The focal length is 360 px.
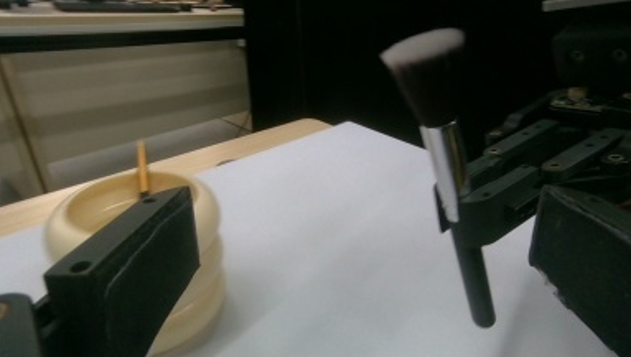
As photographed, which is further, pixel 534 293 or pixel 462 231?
pixel 534 293

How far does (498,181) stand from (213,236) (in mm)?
175

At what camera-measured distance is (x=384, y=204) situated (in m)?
0.430

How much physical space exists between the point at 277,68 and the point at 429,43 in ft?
4.534

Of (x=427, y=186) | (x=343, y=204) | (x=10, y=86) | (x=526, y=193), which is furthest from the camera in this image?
(x=10, y=86)

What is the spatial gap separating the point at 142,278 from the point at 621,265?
0.291 ft

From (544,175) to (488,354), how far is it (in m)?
0.175

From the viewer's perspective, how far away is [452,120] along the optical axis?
0.128m

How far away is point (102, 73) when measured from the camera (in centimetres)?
134.0

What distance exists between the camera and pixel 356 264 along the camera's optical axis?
0.336 meters

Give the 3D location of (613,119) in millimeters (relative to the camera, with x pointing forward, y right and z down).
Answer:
(164, 142, -28)

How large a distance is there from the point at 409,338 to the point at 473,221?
0.163 meters

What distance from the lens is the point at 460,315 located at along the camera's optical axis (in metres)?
0.290

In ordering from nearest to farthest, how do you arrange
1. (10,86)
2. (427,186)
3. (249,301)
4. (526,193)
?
(526,193) → (249,301) → (427,186) → (10,86)

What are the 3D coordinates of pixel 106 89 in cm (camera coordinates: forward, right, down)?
(136.7, -79.1, -33.7)

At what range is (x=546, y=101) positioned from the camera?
0.198 metres

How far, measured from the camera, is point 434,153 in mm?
136

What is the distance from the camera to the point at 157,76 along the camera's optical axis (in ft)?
4.908

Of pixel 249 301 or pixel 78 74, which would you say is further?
pixel 78 74

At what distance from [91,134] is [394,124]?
3.752 ft

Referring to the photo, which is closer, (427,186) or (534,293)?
(534,293)

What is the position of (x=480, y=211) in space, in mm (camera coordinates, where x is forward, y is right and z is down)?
(139, 65, 13)

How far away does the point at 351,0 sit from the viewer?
1.209 metres
